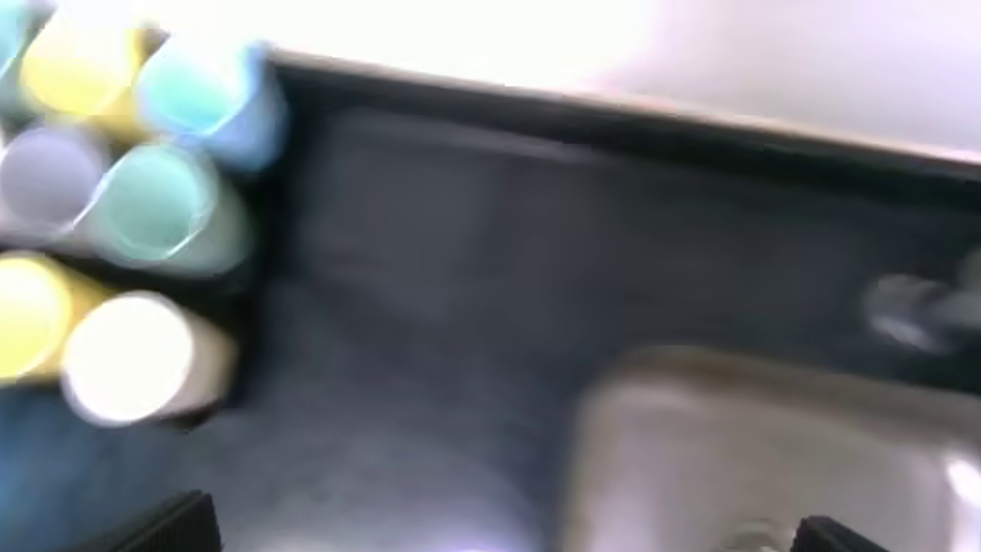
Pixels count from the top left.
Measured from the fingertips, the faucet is 42 cm away.
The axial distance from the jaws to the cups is 20 cm.
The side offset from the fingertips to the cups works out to 23 cm left.
